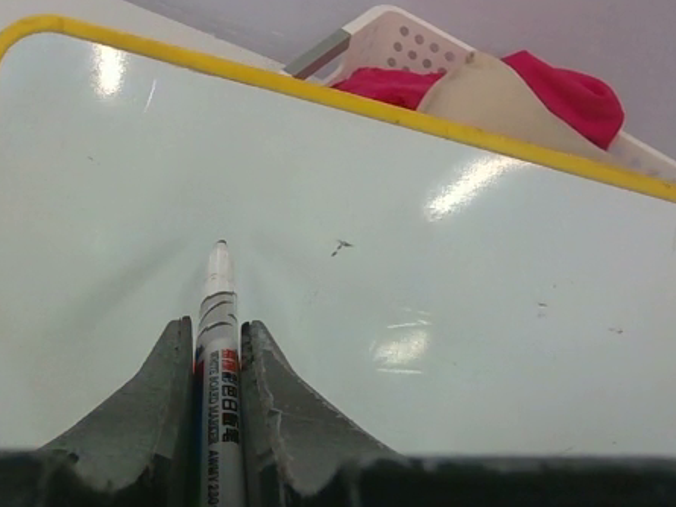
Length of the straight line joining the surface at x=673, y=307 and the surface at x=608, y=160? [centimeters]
Approx. 28.9 cm.

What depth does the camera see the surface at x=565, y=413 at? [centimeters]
Approx. 23.8 cm.

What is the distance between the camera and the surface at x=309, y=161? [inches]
Approx. 8.7 in.

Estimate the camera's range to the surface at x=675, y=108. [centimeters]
Approx. 56.8 cm.

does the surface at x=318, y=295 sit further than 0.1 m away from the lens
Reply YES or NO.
YES.

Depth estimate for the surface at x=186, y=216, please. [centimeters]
Approx. 22.7 cm.

